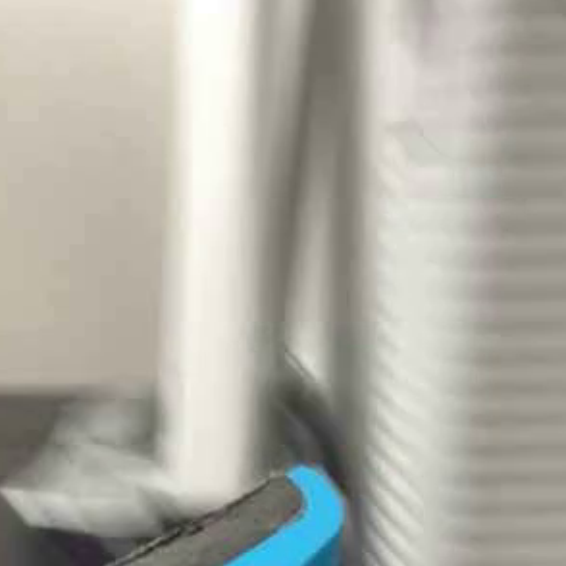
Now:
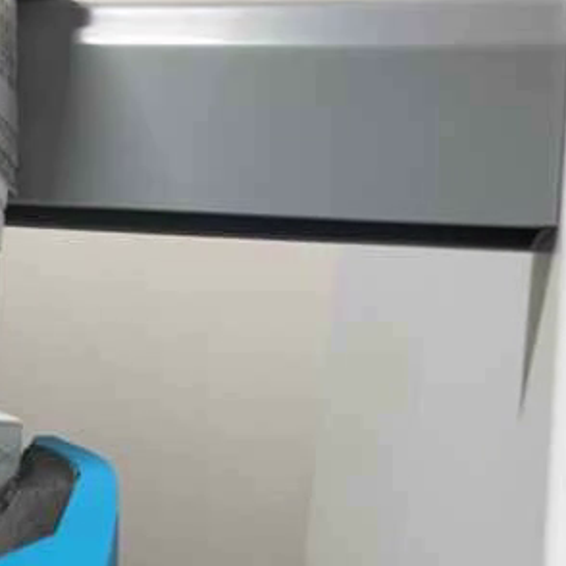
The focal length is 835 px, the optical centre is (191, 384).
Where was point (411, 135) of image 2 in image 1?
out of view
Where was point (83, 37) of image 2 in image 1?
out of view
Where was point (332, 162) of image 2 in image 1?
out of view
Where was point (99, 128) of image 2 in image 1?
out of view
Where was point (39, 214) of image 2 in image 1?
out of view
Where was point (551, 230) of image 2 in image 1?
out of view
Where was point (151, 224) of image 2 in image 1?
out of view
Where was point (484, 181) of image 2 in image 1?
out of view
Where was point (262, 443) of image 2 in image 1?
hidden
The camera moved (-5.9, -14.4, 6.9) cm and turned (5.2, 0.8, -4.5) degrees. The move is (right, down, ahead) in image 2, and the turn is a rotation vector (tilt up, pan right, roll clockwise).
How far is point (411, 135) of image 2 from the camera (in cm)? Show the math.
Match in image 1: out of view, so can't triangulate
Depth ~ 17.6 cm
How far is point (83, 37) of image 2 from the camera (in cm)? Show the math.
Match in image 1: out of view, so can't triangulate
Depth ~ 19.2 cm
